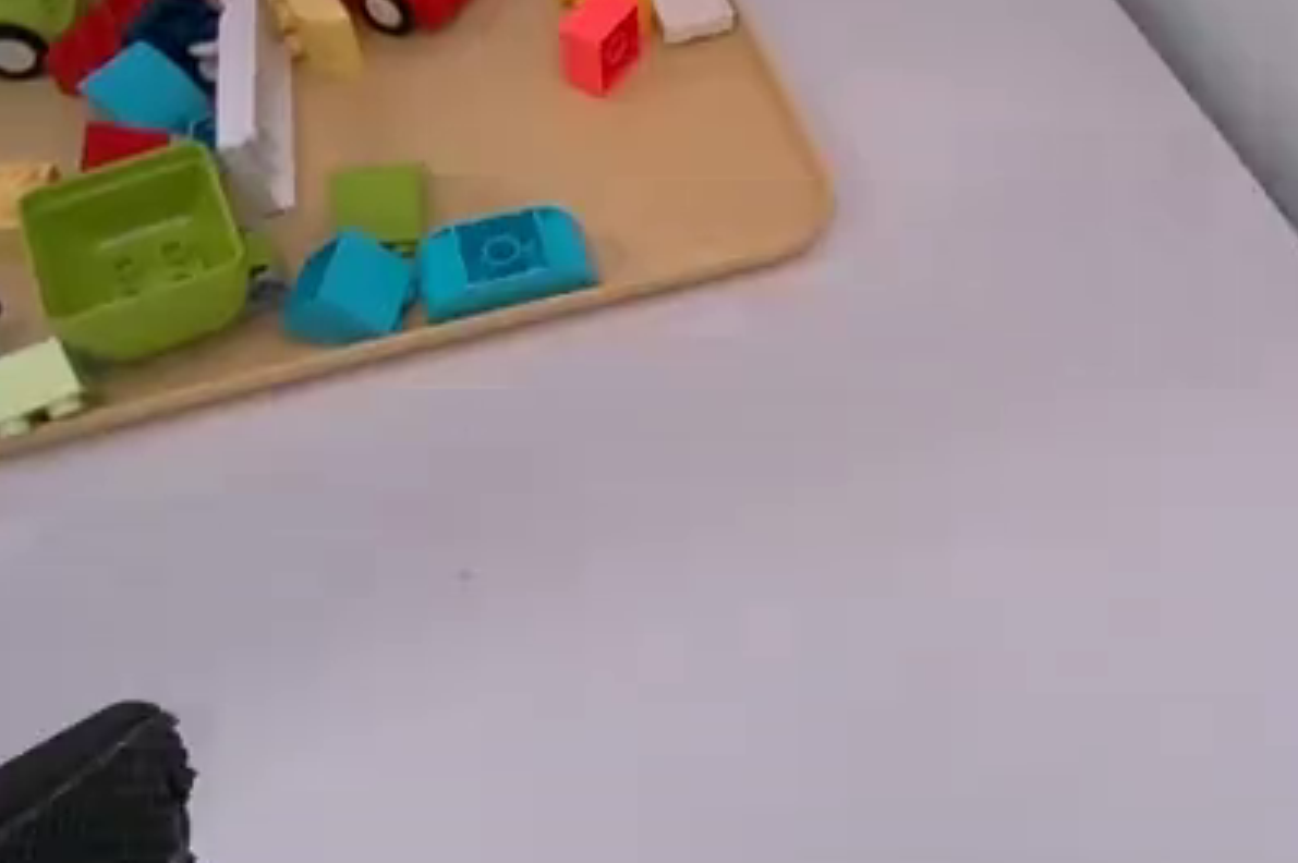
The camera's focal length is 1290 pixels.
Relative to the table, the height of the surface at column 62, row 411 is 2 cm.
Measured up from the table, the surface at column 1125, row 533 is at 0 cm.
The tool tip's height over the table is 29 cm.
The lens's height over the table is 39 cm.
